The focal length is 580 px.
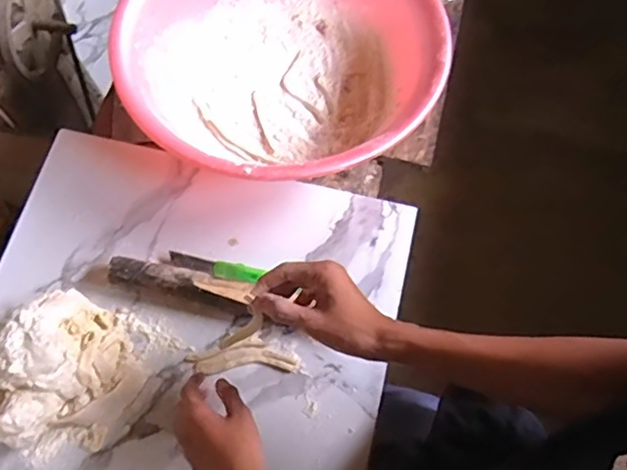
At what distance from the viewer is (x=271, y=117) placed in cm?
81.2

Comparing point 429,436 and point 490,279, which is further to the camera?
point 490,279

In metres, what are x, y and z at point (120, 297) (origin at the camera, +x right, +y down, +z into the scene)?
(-0.236, 0.077, 0.697)

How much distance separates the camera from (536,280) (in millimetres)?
1726

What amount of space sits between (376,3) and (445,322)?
105.2cm

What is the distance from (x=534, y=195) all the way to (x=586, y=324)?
0.401 metres

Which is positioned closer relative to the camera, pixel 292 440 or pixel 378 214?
pixel 292 440

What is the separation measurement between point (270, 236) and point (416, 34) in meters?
0.330

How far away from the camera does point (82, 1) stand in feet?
6.260

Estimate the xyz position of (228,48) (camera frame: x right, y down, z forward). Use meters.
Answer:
(-0.124, -0.270, 0.849)

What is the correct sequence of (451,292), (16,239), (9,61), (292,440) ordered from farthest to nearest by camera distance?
(451,292) → (9,61) → (16,239) → (292,440)

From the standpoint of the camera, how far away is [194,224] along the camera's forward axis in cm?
73.2

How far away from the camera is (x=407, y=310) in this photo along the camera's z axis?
5.421ft

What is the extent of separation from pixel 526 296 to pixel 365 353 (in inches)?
52.64

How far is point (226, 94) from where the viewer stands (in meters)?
0.824

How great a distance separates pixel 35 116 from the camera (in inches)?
44.75

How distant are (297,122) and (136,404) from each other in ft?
1.394

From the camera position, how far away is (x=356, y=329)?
0.517 metres

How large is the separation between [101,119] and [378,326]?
0.505 meters

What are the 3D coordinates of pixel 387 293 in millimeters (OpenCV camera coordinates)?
(90, 73, 716)

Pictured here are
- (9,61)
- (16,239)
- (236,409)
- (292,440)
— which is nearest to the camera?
(236,409)

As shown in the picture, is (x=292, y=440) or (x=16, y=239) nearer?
(x=292, y=440)

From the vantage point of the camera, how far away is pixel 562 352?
1.510 feet
